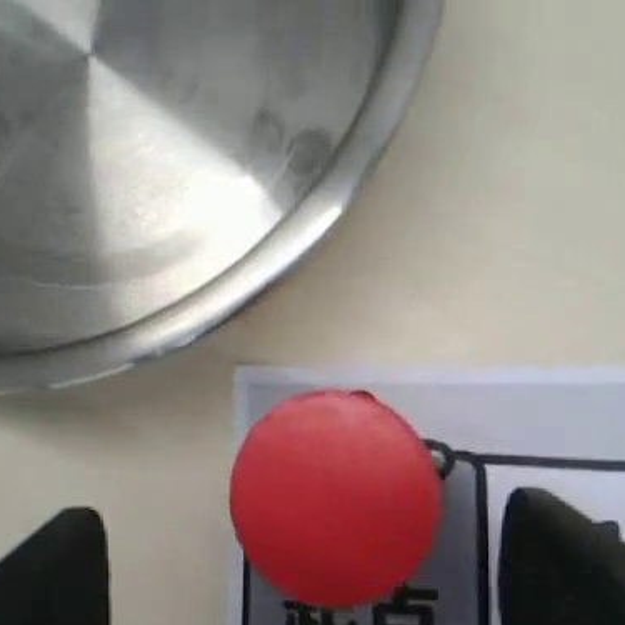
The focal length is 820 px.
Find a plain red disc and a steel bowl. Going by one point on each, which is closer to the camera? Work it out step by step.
Plain red disc: at (335, 487), depth ≈ 13.0 cm
Steel bowl: at (2, 195), depth ≈ 21.0 cm
Depths: 13.0 < 21.0
Answer: plain red disc
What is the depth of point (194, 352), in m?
0.196
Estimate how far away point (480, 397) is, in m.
0.182
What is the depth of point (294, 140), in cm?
19.6
